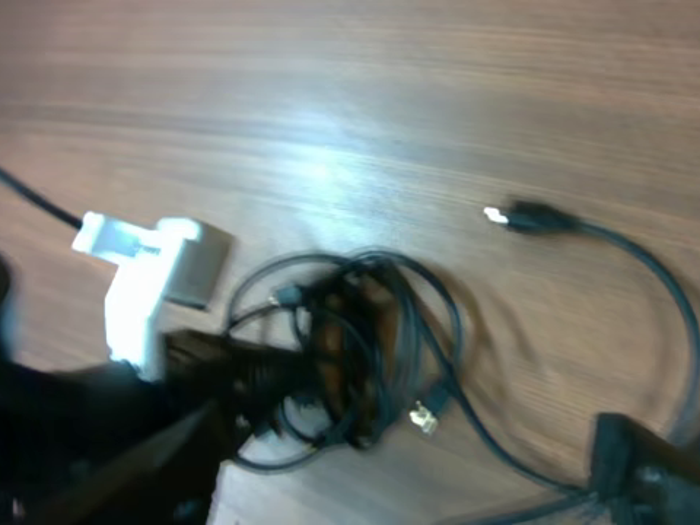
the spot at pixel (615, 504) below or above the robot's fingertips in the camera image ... below
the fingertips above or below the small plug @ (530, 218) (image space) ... below
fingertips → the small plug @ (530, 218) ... 20.1 cm
